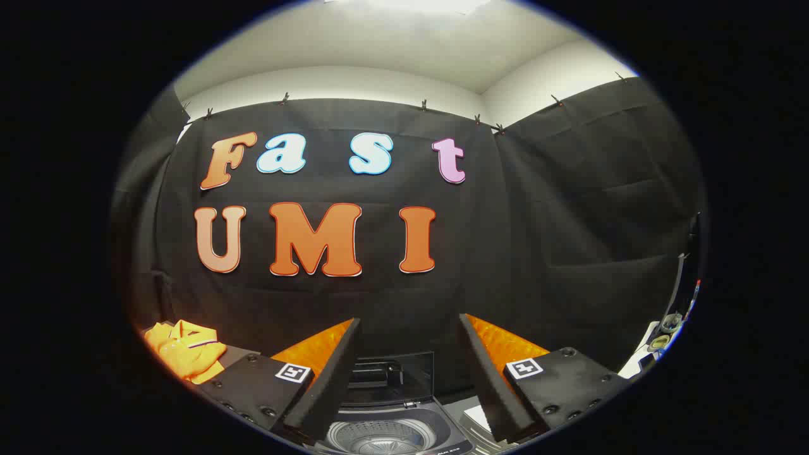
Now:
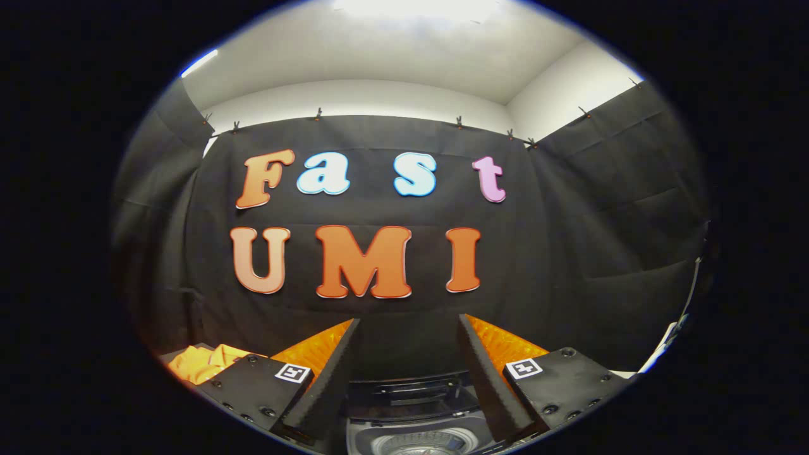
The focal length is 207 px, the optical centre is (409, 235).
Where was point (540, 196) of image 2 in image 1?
[503, 180]
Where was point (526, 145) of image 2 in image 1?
[494, 130]
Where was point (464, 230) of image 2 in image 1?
[418, 210]
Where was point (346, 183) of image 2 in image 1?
[302, 162]
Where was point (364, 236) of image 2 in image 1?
[315, 213]
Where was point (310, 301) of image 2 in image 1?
[265, 279]
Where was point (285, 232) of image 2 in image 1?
[242, 210]
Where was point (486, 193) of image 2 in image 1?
[444, 174]
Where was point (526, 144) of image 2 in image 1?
[493, 130]
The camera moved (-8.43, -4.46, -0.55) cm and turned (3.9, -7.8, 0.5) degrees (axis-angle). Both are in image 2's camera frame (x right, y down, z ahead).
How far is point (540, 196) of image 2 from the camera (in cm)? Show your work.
In image 1: (503, 180)
Lens distortion: too large to triangulate
Estimated depth ≈ 109.6 cm
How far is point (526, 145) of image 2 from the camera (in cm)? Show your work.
In image 1: (494, 130)
Lens distortion: too large to triangulate
Estimated depth ≈ 131.3 cm
